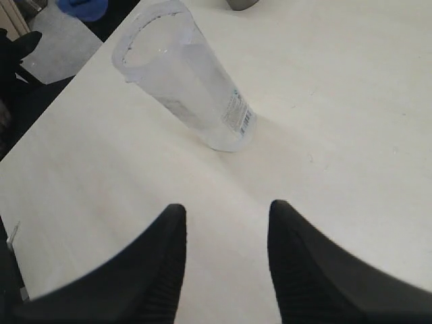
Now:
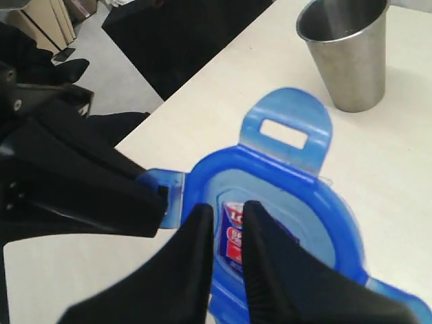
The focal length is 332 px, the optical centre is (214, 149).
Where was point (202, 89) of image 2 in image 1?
hidden
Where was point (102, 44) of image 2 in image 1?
[58, 34]
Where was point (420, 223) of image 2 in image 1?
[279, 65]
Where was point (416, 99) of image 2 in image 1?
out of view
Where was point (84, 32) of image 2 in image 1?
[37, 26]
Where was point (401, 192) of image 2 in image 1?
[269, 50]
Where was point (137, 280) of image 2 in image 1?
on the gripper
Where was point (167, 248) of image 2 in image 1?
on the gripper
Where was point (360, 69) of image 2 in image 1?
out of view
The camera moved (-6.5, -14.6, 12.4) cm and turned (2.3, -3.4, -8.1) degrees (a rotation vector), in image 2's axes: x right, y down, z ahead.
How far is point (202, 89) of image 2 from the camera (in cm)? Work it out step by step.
In image 1: hidden, so can't triangulate
Estimated depth ≈ 58.1 cm
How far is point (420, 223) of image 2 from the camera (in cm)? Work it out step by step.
In image 1: (279, 65)
Lens distortion: small
Corrected for the turn = (279, 65) rotated by (-2.3, 3.4, 8.1) degrees = (309, 89)
Disparity in y = 89 - 223 = -134 px
Pixels from centre = 89 - 149 = -60 px
Depth = (focal length * move down - pixels from centre * move ahead) / disparity = (332 * (-14.6) - (-60) * 12.4) / (-134) = (-4847.2 - (-744)) / (-134) = -4103.2 / (-134) = 30.6 cm
